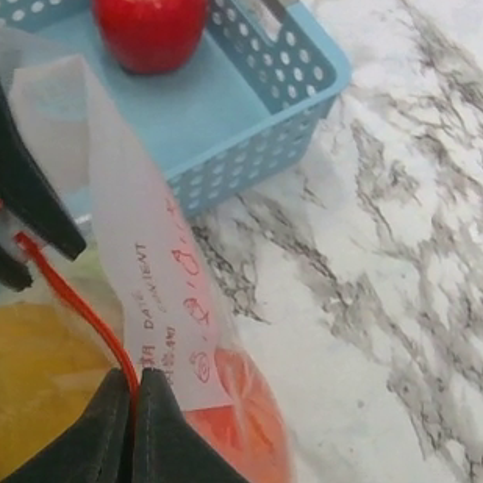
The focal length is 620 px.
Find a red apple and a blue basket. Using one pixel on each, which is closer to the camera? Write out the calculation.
Red apple: pixel (149, 0), depth ≈ 38.6 cm
Blue basket: pixel (228, 119), depth ≈ 43.1 cm
Depths: 38.6 < 43.1
Answer: red apple
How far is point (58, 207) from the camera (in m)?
0.13
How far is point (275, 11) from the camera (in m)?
0.37
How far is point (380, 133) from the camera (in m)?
0.43
